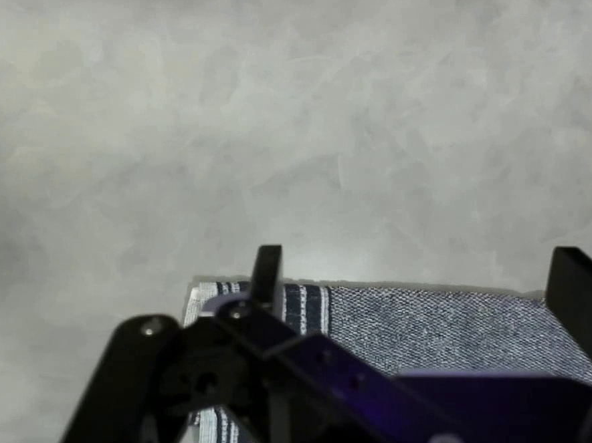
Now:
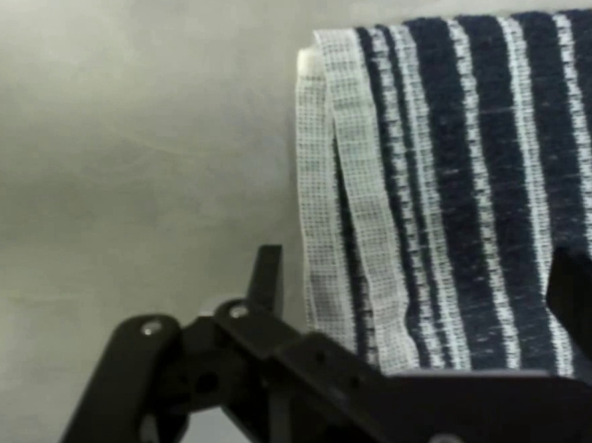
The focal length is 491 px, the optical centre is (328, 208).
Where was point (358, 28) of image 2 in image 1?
[218, 282]
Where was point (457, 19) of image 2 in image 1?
hidden
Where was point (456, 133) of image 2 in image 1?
hidden
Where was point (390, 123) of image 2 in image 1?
hidden
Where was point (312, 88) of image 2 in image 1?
[196, 297]
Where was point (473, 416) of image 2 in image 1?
on the gripper
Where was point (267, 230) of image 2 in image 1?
hidden
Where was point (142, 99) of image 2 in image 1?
[121, 292]
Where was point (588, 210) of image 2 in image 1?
hidden
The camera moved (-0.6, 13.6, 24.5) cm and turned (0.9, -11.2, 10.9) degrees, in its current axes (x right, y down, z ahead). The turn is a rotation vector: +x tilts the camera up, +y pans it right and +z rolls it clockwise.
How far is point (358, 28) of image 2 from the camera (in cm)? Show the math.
Same point in image 1: (218, 282)
Lens distortion: small
With the camera's turn undone = (218, 282) rotated by (-0.9, 11.2, -10.9) degrees = (331, 298)
Disparity in y = 298 - 28 = 270 px
Pixels from centre = 298 - 208 = 90 px
Depth = (focal length × move down - pixels from centre × move ahead) / disparity = (491 × 13.6 - 90 × 24.5) / 270 = (6677.6 - 2205) / 270 = 4472.6 / 270 = 16.6 cm
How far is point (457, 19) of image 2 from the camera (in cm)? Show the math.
Same point in image 1: hidden, so can't triangulate
Estimated depth ≈ 17.5 cm
